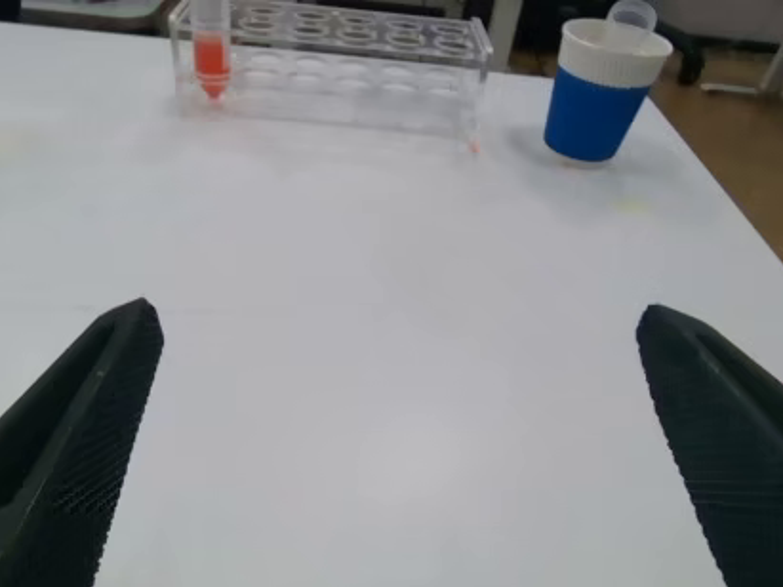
The depth of the blue-and-white paper cup at pixel (610,69) is 43 cm.
From the image, the width of the blue-and-white paper cup at pixel (610,69) is estimated at 6 cm.
